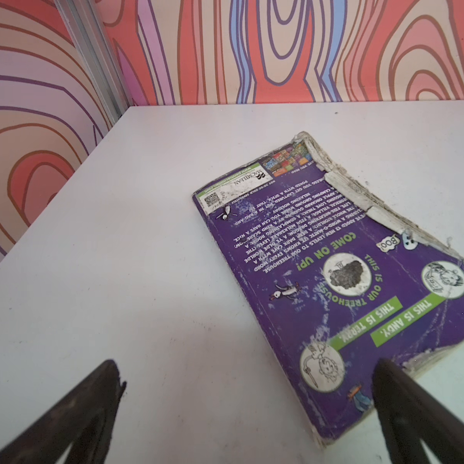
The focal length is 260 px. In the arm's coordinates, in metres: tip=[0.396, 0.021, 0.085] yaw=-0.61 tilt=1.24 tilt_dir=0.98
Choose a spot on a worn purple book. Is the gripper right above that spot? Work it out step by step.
Worn purple book: pixel (358, 290)
Spot straight below the gripper: (252, 421)
Offset right in the picture ≈ 0.069 m
Offset up in the picture ≈ 0.057 m
Picture right, in the arm's axes = (cos(yaw), sin(yaw)) = (cos(-0.61), sin(-0.61)) = (0.820, -0.573)
Picture up, in the arm's axes = (-sin(yaw), cos(yaw)) = (0.573, 0.820)
Move = offset right × picture right + offset up × picture up = 0.069 × (0.820, -0.573) + 0.057 × (0.573, 0.820) = (0.089, 0.007) m
Target = tip + move = (0.396, 0.021) + (0.089, 0.007) = (0.485, 0.028) m
Length of the move = √(0.089² + 0.007²) = 0.089 m
Lined up (within 0.02 m)? 0.089 ≥ 0.02, so no
